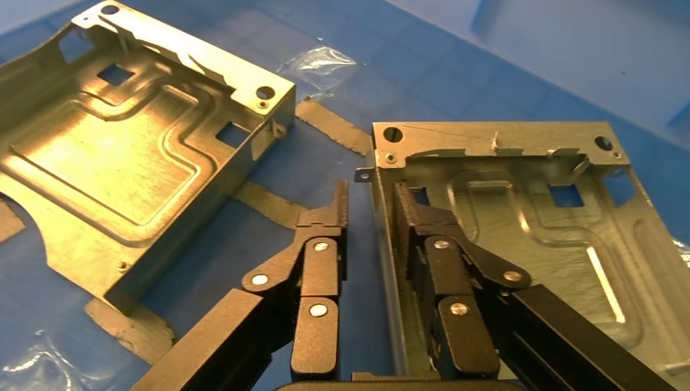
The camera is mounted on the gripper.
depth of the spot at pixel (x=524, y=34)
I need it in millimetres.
273mm.
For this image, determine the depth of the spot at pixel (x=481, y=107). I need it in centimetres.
26.5cm.
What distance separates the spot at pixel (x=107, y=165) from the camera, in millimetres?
208mm.
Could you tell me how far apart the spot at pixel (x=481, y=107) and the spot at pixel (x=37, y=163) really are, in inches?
10.2in.
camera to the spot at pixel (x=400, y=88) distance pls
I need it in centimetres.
26.6cm.
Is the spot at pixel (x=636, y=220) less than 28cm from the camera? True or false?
True.
